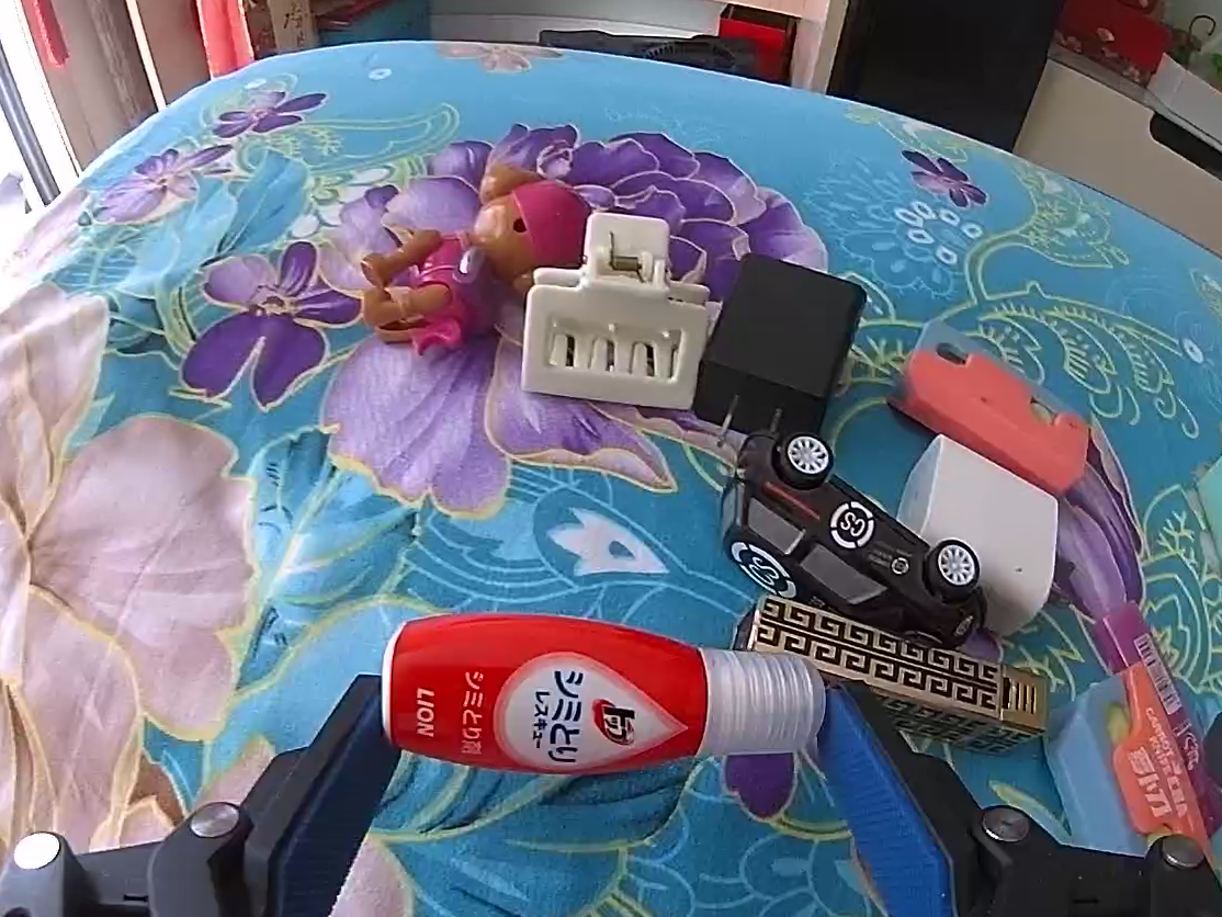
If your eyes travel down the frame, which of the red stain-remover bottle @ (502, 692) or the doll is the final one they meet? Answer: The red stain-remover bottle
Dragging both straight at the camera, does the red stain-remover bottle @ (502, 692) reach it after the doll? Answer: No
